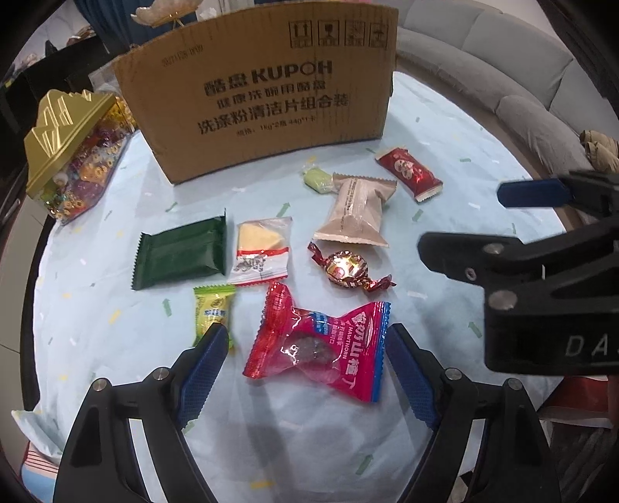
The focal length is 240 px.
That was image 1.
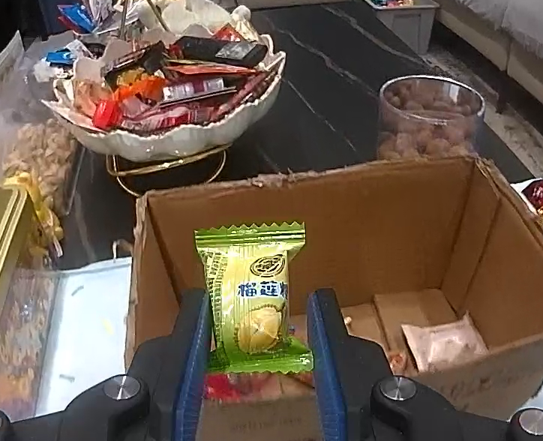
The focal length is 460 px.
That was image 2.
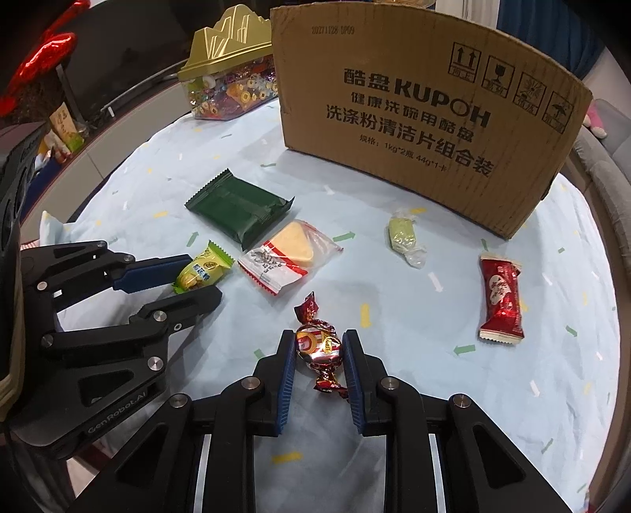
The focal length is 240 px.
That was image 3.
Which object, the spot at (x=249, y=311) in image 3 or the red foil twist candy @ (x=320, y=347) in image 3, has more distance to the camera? the spot at (x=249, y=311) in image 3
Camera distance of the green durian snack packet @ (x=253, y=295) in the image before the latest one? 11.7 centimetres
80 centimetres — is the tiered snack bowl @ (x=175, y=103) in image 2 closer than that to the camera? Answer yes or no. yes
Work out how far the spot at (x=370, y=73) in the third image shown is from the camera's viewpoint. 12.1 centimetres
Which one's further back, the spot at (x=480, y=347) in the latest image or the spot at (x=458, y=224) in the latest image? the spot at (x=458, y=224) in the latest image
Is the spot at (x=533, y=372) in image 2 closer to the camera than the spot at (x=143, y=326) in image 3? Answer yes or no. no
